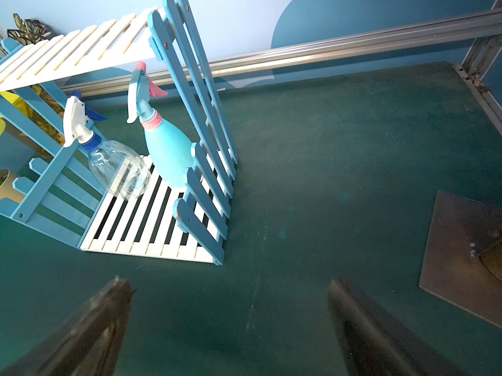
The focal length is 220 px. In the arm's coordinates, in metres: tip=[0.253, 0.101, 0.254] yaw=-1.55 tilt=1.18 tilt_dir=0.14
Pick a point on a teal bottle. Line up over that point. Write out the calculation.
Teal bottle: pixel (167, 142)
Spot straight below the gripper: (276, 345)
Gap right in the image ≈ -0.135 m
Gap up in the image ≈ 0.254 m
Image right, in the arm's axes = (cos(yaw), sin(yaw)) = (cos(-1.55), sin(-1.55)) = (0.021, -1.000)
Image up, in the arm's axes = (-sin(yaw), cos(yaw)) = (1.000, 0.021)
Move = gap right · image right + gap up · image up = -0.135 · (0.021, -1.000) + 0.254 · (1.000, 0.021) = (0.251, 0.140) m
Target = tip + move = (0.253, 0.101) + (0.251, 0.140) = (0.504, 0.241) m
Length of the move = √(0.251² + 0.140²) = 0.287 m
Lined up to begin with (within 0.02 m)? 0.287 ≥ 0.02, so no
